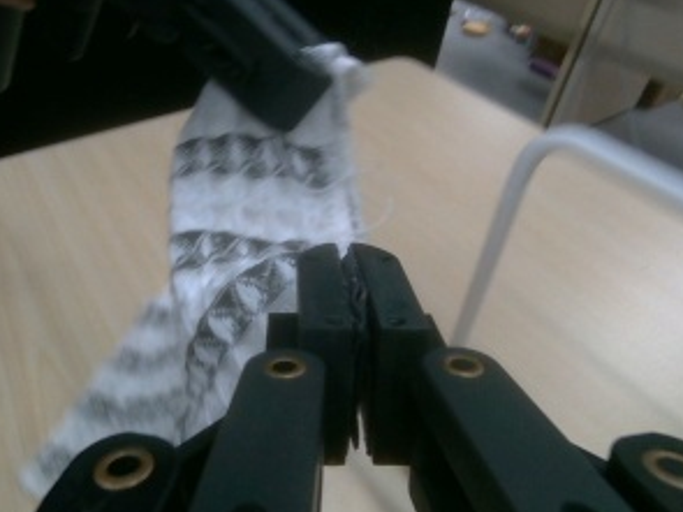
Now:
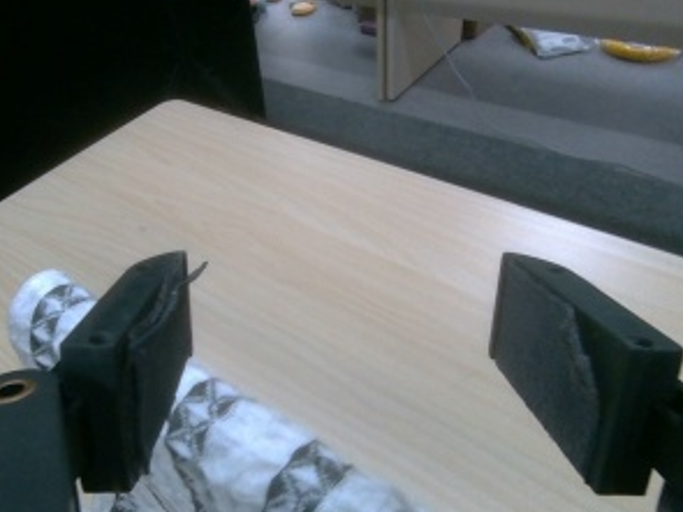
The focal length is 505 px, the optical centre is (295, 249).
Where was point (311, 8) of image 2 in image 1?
[483, 30]
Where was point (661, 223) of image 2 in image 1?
out of view
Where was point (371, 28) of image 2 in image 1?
[543, 67]
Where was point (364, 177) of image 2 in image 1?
[620, 186]
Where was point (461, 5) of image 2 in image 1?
[667, 67]
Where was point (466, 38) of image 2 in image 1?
[642, 106]
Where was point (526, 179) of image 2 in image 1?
hidden
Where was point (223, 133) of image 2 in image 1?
[461, 101]
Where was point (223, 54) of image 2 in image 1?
[404, 44]
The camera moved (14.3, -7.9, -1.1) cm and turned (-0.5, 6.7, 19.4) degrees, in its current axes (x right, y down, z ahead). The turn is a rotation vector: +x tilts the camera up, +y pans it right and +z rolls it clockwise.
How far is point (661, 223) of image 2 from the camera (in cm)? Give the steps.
In image 1: out of view, so can't triangulate
Depth ≈ 124.4 cm
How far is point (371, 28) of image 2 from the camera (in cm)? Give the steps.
In image 1: (543, 67)
Lens distortion: small
Corrected for the turn = (543, 67) rotated by (0.5, -6.7, -19.4) degrees = (404, 10)
Disparity in x = 404 - 371 = 33 px
Pixels from centre = 404 - 295 = 109 px
Depth = (focal length × move right - pixels from centre × move ahead) / disparity = (505 × 14.3 - 109 × (-1.1)) / 33 = (7221.5 - (-119.9)) / 33 = 7341.4 / 33 = 222.5 cm
